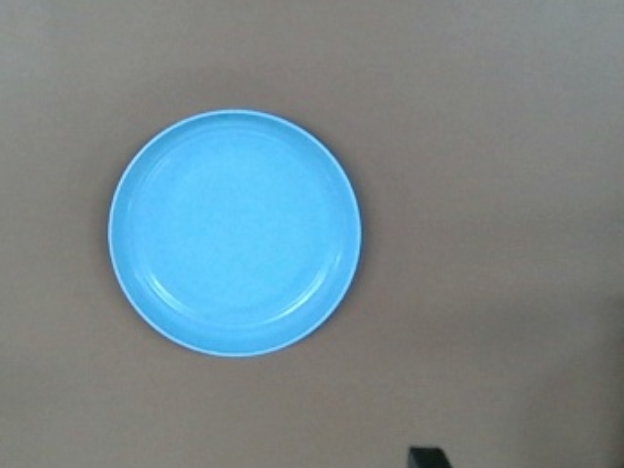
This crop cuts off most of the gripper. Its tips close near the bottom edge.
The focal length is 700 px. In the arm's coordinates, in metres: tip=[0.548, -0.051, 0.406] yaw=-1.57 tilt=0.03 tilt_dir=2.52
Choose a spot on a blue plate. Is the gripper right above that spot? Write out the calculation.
Blue plate: at (236, 233)
Spot straight below the gripper: (245, 213)
Gap right in the picture ≈ -0.008 m
Gap up in the picture ≈ -0.016 m
Picture right, in the arm's axes = (cos(yaw), sin(yaw)) = (cos(-1.57), sin(-1.57)) = (0.001, -1.000)
Picture up, in the arm's axes = (-sin(yaw), cos(yaw)) = (1.000, 0.001)
Move = gap right × picture right + gap up × picture up = -0.008 × (0.001, -1.000) + (-0.016) × (1.000, 0.001) = (-0.016, 0.008) m
Target = tip + move = (0.548, -0.051) + (-0.016, 0.008) = (0.532, -0.043) m
Length of the move = √((-0.016)² + 0.008²) = 0.018 m
Lined up (within 0.02 m)? 0.018 < 0.02, so yes
